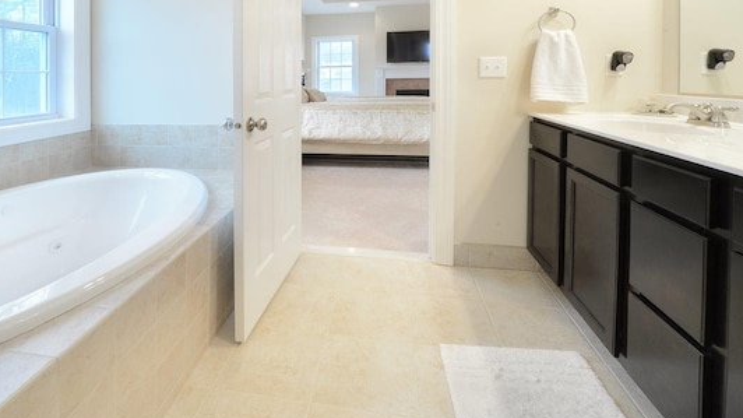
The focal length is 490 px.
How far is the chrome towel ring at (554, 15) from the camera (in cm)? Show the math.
Opposite edges: (537, 20), (576, 20)
Actual size ≈ 20.4 cm
Apparent size = 576 - 537 = 39 px
Distance = focal length × actual size / apparent size = 490 × 20.4 / 39 = 256.3 cm
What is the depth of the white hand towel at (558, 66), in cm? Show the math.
Opposite edges: (560, 29), (560, 102)
Actual size ≈ 37.0 cm
Apparent size = 102 - 29 = 73 px
Distance = focal length × actual size / apparent size = 490 × 37.0 / 73 = 248.4 cm
